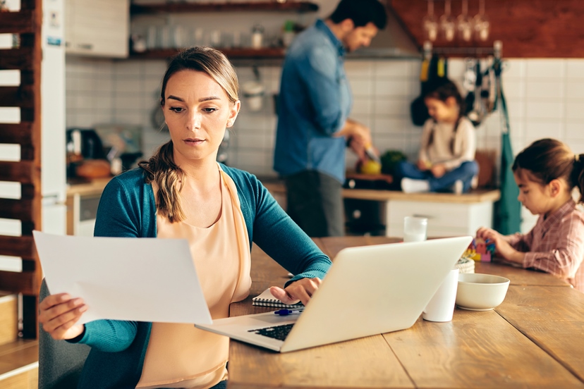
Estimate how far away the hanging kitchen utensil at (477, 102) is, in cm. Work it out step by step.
Edge pixels: (470, 59), (477, 125)
Physical size across the line of sight ≈ 37.9 cm
Size in pixels = sqrt((477 - 470)^2 + (125 - 59)^2) = 66 px
Focal length ≈ 660 px
Distance from the camera = focal length * physical size / size in pixels = 660 * 37.9 / 66 = 379.0 cm
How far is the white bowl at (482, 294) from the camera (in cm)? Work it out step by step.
Edge pixels: (456, 292), (506, 291)
Physical size across the line of sight ≈ 10.3 cm
Size in pixels = sqrt((506 - 456)^2 + (292 - 291)^2) = 50 px
Distance from the camera = focal length * physical size / size in pixels = 660 * 10.3 / 50 = 136.0 cm
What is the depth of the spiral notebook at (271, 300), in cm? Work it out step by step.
Edge pixels: (252, 301), (303, 305)
Physical size across the line of sight ≈ 10.7 cm
Size in pixels = sqrt((303 - 252)^2 + (305 - 301)^2) = 51 px
Distance from the camera = focal length * physical size / size in pixels = 660 * 10.7 / 51 = 138.5 cm
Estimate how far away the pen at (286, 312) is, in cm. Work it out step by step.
Edge pixels: (273, 312), (302, 312)
Physical size across the line of sight ≈ 5.5 cm
Size in pixels = 302 - 273 = 29 px
Distance from the camera = focal length * physical size / size in pixels = 660 * 5.5 / 29 = 125.2 cm
